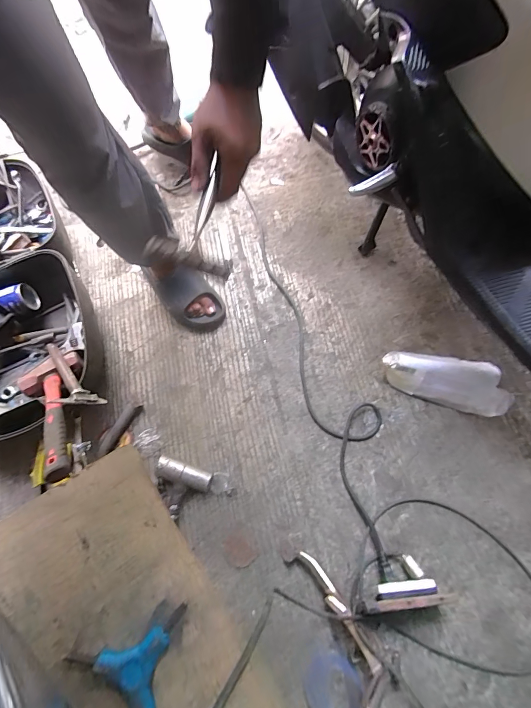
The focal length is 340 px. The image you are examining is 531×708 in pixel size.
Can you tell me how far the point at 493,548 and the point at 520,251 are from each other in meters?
0.572

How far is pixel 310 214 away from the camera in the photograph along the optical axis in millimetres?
981

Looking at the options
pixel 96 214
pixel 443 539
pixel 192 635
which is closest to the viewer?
pixel 192 635

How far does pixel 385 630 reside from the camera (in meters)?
0.623

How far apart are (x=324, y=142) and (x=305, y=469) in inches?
37.71

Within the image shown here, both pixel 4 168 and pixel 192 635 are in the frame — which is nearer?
pixel 192 635

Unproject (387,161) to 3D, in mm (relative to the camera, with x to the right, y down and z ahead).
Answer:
(229, -363, 633)

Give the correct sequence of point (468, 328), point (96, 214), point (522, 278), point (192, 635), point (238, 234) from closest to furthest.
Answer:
point (192, 635) < point (96, 214) < point (522, 278) < point (468, 328) < point (238, 234)

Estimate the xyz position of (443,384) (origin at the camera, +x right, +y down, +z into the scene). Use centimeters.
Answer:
(39.8, 6.8, 75.4)

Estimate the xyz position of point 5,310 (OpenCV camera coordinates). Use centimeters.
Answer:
(-58.2, -9.7, 75.2)

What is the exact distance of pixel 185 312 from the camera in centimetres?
83.4

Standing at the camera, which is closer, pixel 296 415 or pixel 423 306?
pixel 296 415

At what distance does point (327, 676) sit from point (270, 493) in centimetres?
32.2

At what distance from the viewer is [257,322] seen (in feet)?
2.837

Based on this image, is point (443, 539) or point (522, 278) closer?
point (522, 278)

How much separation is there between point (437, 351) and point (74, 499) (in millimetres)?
806

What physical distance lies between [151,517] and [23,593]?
4.82 inches

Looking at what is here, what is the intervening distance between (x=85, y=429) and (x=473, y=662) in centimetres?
89.6

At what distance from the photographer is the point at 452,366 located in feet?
2.483

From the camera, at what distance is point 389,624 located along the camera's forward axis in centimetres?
62.7

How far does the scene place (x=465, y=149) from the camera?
0.472 m

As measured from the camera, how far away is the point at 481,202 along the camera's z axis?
0.522m

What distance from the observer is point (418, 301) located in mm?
881
